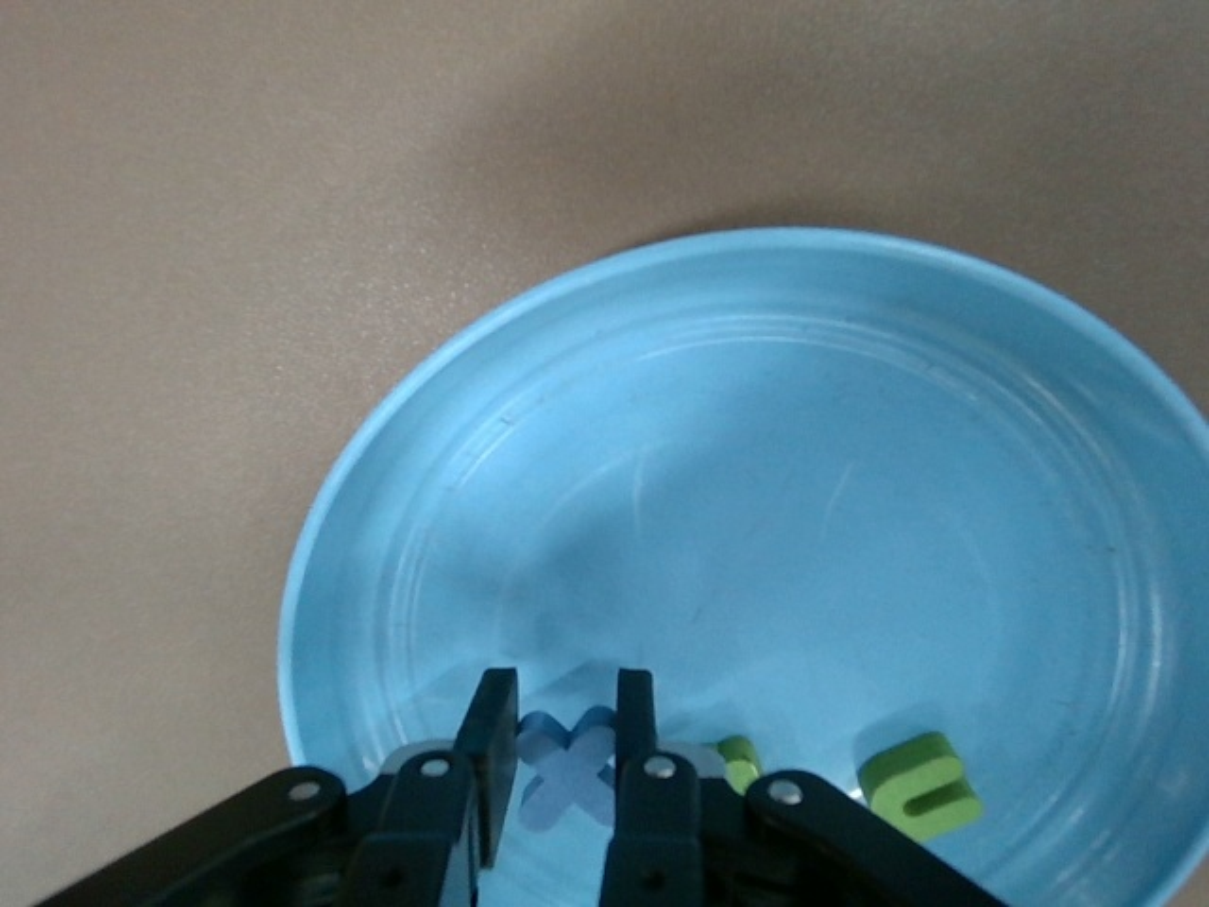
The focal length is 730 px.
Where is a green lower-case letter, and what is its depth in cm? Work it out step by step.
Location: (920, 785)
Edges: (896, 744), (940, 837)
Apparent size = √((940 − 896)² + (837 − 744)²) = 103 px
Real size ≈ 2.5 cm
Distance = focal length × real size / apparent size = 730 × 2.5 / 103 = 17.7 cm
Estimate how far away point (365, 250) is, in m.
0.151
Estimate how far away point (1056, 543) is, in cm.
15.6
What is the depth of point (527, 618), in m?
0.170
